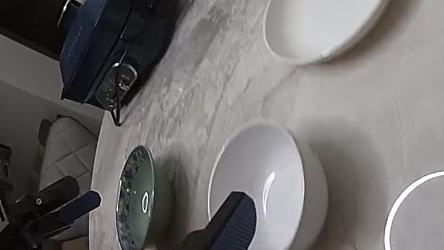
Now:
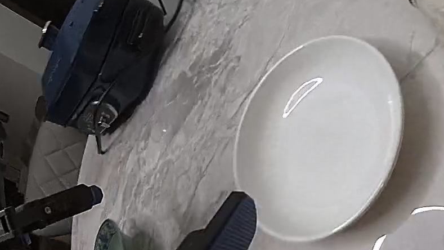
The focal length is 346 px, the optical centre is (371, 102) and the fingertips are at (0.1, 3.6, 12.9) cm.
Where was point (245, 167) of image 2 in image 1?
[273, 37]
